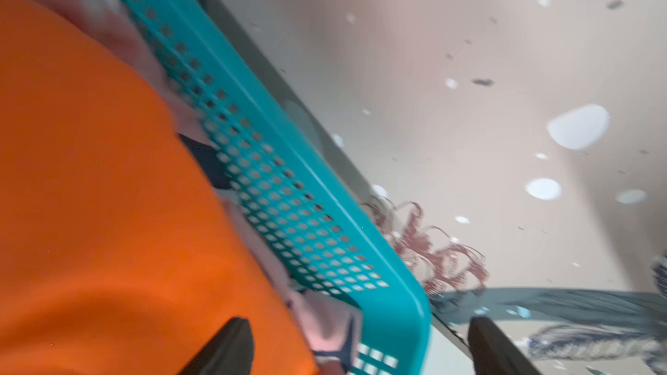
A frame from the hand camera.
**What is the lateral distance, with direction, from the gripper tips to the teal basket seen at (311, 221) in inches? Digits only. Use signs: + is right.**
-1.6

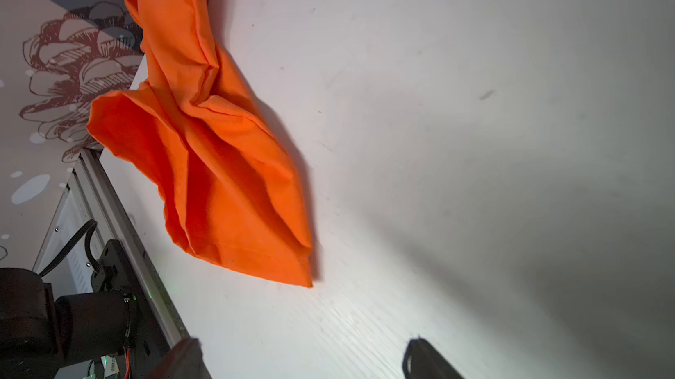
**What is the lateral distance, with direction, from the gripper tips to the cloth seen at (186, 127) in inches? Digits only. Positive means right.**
-4.1

